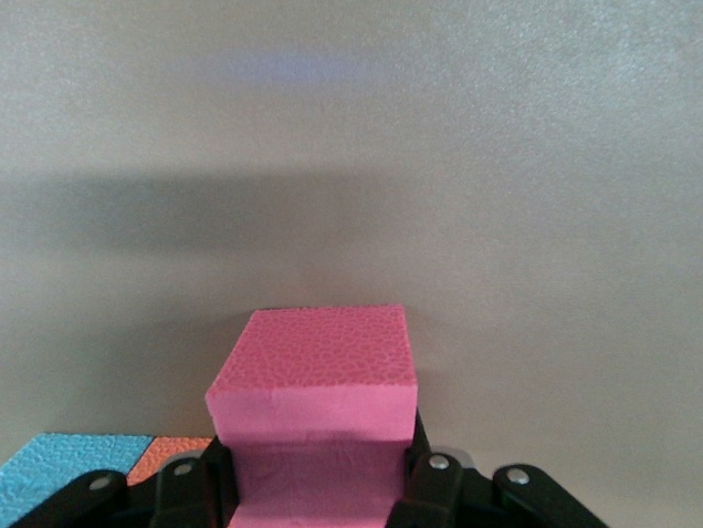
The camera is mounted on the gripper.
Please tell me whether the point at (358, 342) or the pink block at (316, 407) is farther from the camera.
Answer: point at (358, 342)
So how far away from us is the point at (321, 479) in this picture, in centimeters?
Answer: 12.5
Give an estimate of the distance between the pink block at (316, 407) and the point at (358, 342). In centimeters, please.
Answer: 2.9
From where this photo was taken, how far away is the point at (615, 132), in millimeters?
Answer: 144
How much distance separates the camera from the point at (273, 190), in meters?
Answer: 0.160
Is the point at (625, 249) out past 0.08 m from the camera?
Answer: yep
